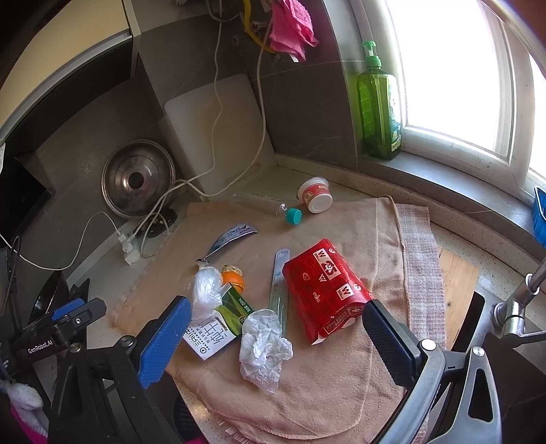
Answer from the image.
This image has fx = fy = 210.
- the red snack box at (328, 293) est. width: 0.09 m
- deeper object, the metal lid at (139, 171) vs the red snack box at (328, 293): the metal lid
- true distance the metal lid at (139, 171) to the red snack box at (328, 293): 0.73 m
